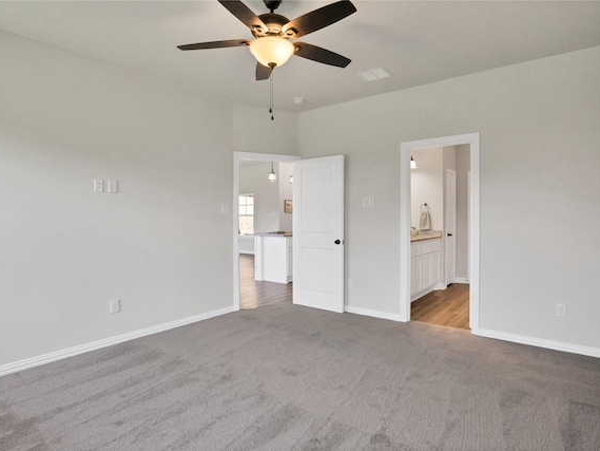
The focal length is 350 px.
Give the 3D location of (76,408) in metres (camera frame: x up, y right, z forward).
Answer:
(-1.16, -1.42, 2.29)

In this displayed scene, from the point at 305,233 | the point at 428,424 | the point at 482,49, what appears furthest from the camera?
the point at 305,233

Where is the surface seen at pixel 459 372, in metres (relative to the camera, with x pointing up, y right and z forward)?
(-1.12, 1.22, 2.69)

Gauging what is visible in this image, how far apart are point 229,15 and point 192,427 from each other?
8.72 feet

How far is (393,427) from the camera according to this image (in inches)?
79.3

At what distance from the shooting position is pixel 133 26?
267 centimetres

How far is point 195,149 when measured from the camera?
407 cm

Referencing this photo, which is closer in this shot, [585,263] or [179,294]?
[585,263]

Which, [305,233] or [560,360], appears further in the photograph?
[305,233]

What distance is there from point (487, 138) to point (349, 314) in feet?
8.15

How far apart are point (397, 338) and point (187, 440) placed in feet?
7.16

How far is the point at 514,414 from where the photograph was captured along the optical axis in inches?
83.2

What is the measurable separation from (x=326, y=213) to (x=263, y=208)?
595 cm

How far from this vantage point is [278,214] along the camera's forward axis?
9463 mm

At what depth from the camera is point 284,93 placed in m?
4.08

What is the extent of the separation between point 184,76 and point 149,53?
0.51m

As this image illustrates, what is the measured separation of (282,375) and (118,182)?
2.35 m

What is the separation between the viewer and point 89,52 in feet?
10.2

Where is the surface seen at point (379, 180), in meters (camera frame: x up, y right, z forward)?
(0.54, 0.94, 4.19)

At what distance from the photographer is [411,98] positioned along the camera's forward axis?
12.8 feet

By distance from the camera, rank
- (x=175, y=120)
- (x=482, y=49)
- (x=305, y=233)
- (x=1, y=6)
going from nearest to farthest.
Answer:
(x=1, y=6) → (x=482, y=49) → (x=175, y=120) → (x=305, y=233)

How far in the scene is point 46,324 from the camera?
118 inches

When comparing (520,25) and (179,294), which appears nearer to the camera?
(520,25)
